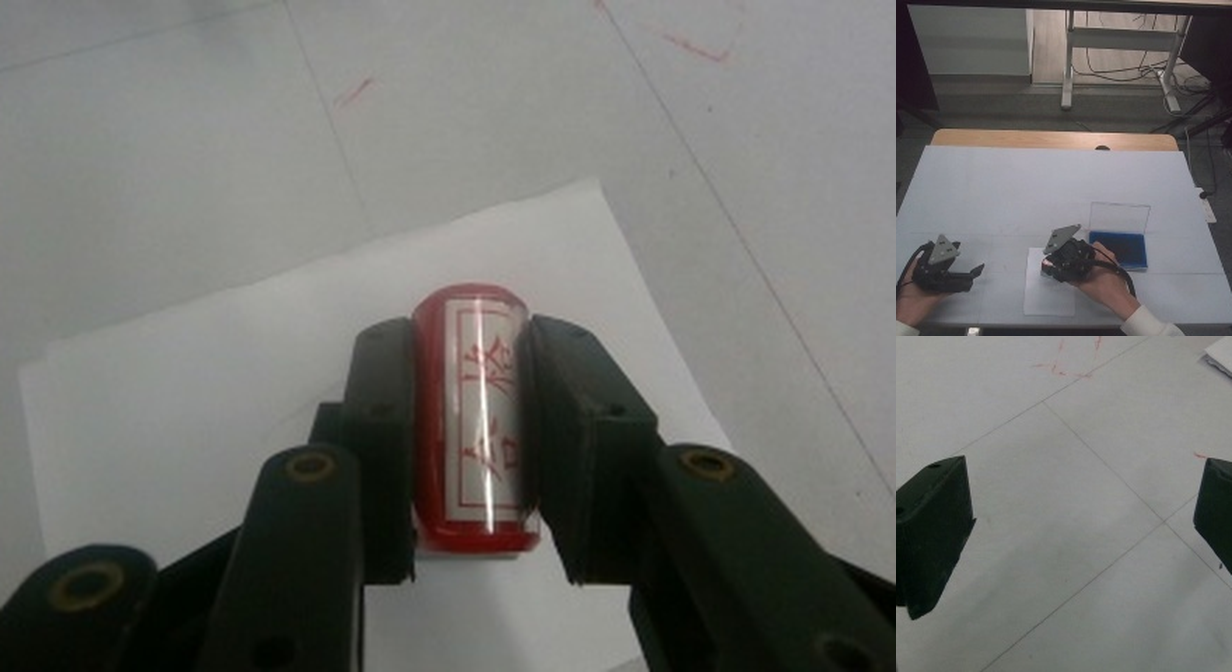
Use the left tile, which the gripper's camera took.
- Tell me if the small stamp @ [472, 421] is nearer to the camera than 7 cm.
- no
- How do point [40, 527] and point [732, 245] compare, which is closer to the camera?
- Pretty sure it's point [40, 527].
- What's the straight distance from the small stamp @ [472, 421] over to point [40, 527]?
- ~10.2 cm
